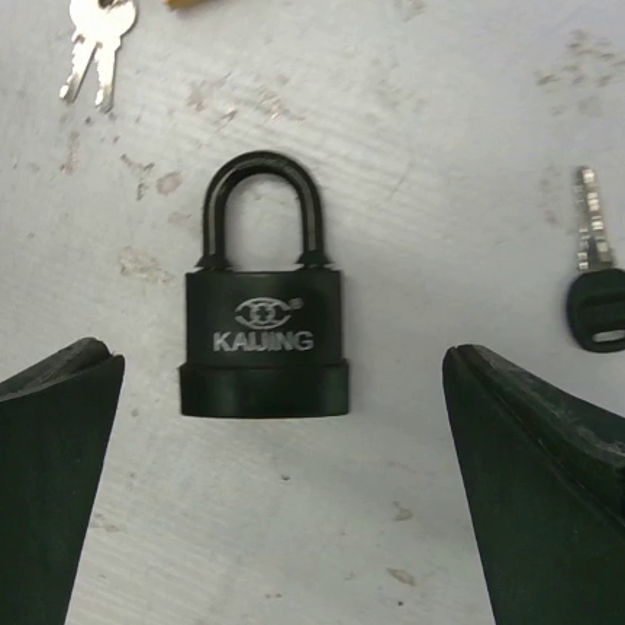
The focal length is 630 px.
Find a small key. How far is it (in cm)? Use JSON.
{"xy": [605, 305], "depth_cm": 21.2}
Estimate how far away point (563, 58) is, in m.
0.213
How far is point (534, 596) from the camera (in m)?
0.096
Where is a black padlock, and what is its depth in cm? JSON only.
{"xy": [263, 370], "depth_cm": 20.2}
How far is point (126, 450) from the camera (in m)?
0.237
